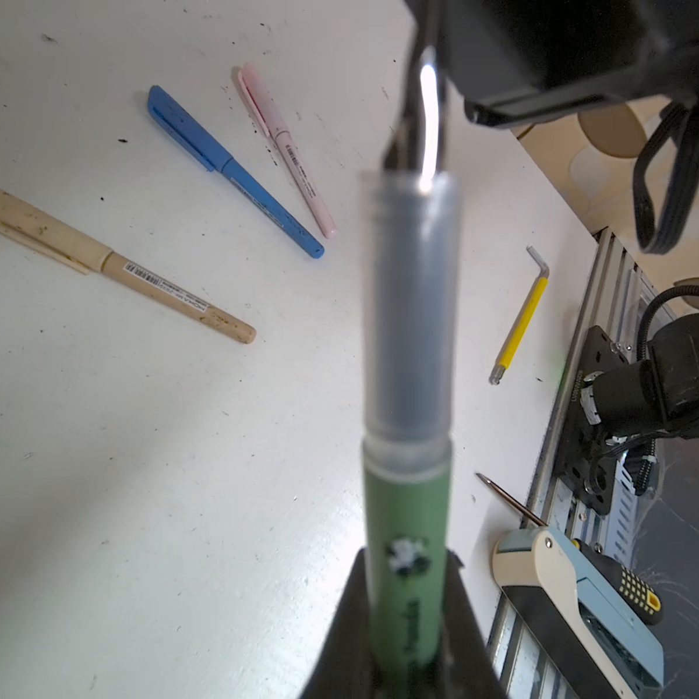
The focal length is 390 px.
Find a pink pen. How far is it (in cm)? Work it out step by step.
Pixel: (256, 95)
Opposite edges: (241, 68), (335, 233)
Span in pixels = √((335 - 241)² + (233 - 68)²) = 190 px
Actual span ≈ 13.5 cm
Depth = focal length × actual span / span in pixels = 390 × 13.5 / 190 = 27.7 cm
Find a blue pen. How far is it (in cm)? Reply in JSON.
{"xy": [170, 115], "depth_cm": 24.5}
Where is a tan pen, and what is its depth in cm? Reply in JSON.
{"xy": [0, 209], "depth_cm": 18.2}
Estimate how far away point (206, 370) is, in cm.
21.9
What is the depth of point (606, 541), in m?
0.354
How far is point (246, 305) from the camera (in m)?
0.244
